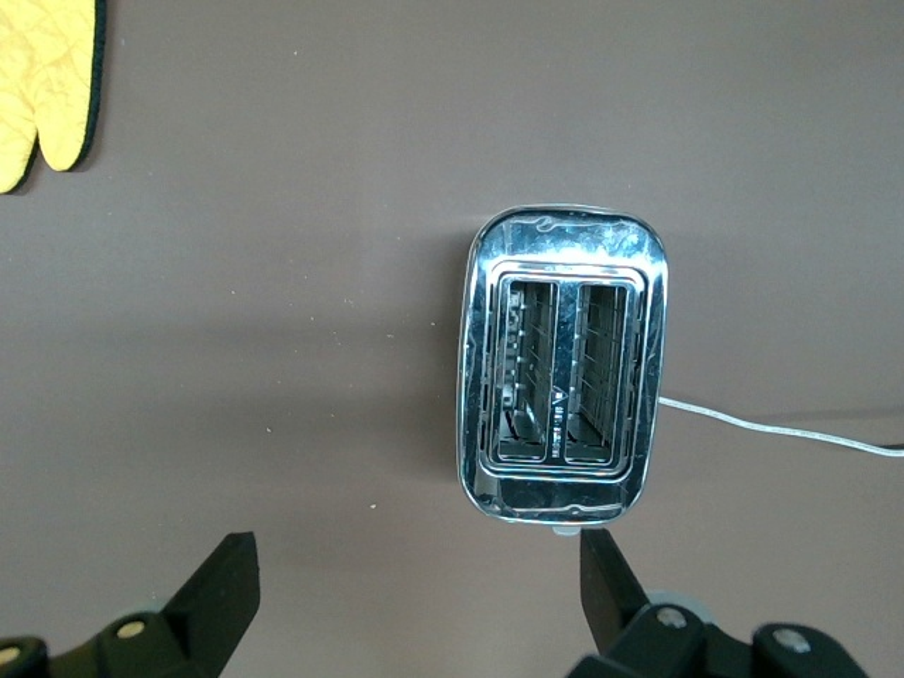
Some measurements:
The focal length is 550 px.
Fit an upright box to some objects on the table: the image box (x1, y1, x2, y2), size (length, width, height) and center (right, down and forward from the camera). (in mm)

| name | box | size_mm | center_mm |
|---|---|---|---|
| silver metal toaster | [458, 206, 667, 527] | [245, 152, 177] | [84, 13, 502] |

